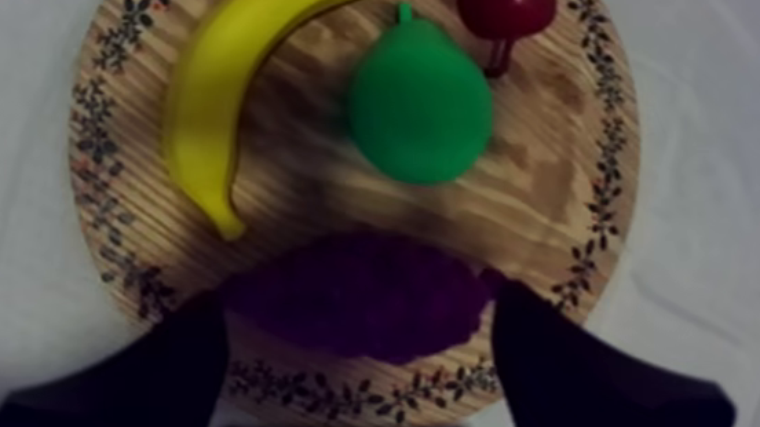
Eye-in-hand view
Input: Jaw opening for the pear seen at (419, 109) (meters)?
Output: 0.064
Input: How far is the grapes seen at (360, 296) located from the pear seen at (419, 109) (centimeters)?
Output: 7.9
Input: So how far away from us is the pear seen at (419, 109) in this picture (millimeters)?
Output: 215
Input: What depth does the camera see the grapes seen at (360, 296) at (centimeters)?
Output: 20.9
